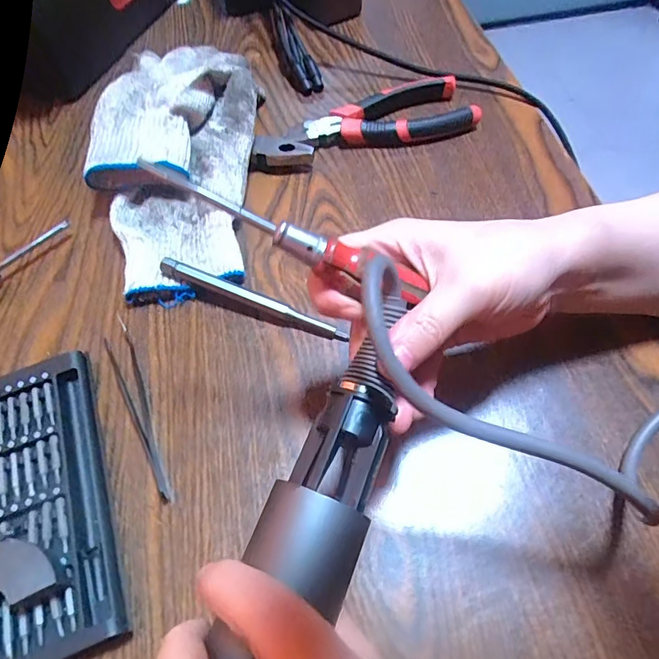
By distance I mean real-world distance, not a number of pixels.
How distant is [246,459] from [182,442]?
39mm

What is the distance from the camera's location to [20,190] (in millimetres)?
377

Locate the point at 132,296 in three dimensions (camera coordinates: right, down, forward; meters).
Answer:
(-0.129, -0.022, 0.312)

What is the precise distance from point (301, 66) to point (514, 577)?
0.431 m

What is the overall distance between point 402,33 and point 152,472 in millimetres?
470

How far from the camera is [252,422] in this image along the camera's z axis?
275 millimetres

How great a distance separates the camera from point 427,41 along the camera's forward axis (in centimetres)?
47.2

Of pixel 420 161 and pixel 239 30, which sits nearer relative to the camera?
pixel 420 161

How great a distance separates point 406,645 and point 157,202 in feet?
1.035

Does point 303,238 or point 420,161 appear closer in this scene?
point 303,238

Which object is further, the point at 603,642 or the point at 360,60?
the point at 360,60

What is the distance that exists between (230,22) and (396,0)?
7.18 inches

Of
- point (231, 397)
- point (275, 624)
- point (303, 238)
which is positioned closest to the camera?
point (275, 624)

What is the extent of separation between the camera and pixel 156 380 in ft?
0.946

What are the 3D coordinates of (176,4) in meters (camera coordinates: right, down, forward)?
(-0.168, -0.357, 0.519)

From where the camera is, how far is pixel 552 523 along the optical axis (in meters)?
0.241

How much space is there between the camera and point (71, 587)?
21.9 cm

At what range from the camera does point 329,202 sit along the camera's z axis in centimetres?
36.3

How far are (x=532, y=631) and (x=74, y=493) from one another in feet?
0.764

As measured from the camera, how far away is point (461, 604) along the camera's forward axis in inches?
8.84

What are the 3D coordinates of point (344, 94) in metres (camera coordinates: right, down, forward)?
(0.014, -0.217, 0.436)

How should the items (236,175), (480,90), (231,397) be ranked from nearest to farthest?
(231,397), (236,175), (480,90)

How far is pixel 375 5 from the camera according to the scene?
501 millimetres
